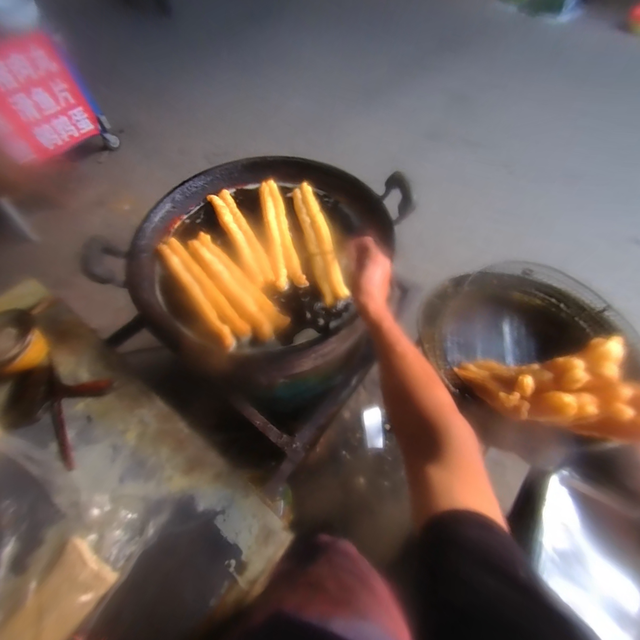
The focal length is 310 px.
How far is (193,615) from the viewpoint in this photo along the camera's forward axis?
1.602ft

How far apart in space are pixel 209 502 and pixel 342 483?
3.092 ft

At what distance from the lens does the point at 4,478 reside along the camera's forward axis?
0.577 m

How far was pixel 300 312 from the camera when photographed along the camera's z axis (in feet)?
2.320

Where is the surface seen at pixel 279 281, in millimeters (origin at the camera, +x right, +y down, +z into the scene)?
(-93, -88, 721)

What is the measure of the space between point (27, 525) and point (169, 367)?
2.069 ft

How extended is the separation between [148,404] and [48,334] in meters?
0.336

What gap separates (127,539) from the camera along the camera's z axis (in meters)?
0.534

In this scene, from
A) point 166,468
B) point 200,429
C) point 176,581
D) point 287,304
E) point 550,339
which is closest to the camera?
point 176,581

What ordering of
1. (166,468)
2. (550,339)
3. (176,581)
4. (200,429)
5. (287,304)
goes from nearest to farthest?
(176,581) < (166,468) < (287,304) < (550,339) < (200,429)

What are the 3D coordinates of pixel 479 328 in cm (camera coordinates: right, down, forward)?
(44.9, 2.3, 88.7)

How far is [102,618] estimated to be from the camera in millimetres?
482

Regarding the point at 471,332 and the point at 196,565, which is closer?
the point at 196,565

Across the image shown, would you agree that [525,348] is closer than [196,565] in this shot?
No

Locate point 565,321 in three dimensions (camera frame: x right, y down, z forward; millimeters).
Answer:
(616, 4, 789)

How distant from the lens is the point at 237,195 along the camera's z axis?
0.931 m

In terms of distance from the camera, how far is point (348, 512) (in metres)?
1.305

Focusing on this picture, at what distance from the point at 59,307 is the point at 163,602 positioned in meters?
0.662

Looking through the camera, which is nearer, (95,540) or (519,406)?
(519,406)

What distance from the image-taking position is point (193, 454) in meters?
0.605

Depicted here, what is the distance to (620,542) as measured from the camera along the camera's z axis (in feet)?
1.949

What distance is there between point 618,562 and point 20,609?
103.4 centimetres

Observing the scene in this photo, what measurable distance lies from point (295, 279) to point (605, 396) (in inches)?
22.50
